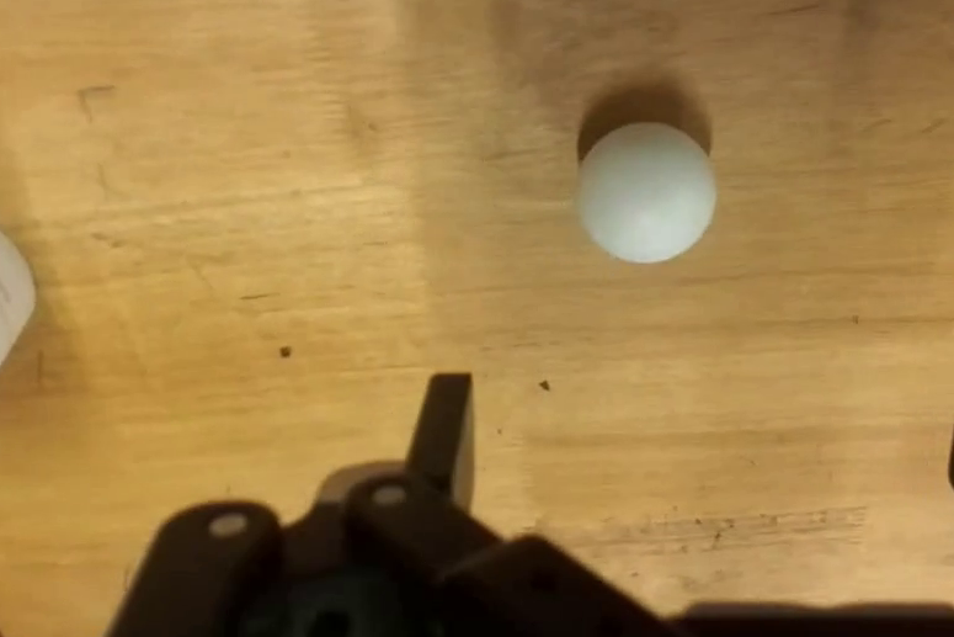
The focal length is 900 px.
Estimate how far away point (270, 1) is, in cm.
25.4
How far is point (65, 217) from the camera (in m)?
0.29
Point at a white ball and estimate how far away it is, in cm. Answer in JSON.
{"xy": [649, 191], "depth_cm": 24.1}
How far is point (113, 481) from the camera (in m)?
0.36
